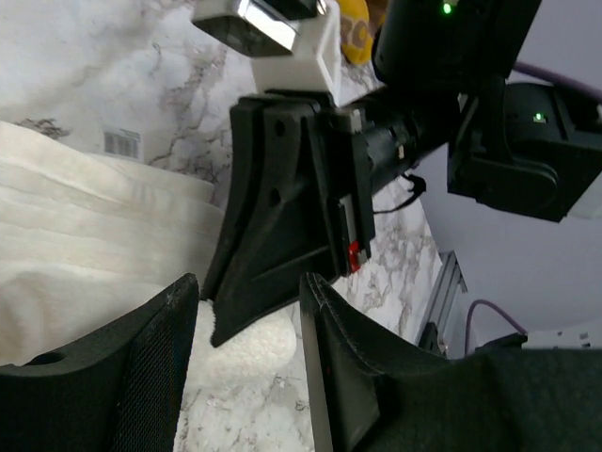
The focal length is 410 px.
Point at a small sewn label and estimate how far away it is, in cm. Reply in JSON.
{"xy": [121, 140], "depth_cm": 24.8}
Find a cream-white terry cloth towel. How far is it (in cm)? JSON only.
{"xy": [90, 226], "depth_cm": 20.7}
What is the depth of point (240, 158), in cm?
21.8
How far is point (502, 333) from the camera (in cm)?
77.9
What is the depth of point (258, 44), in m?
0.192
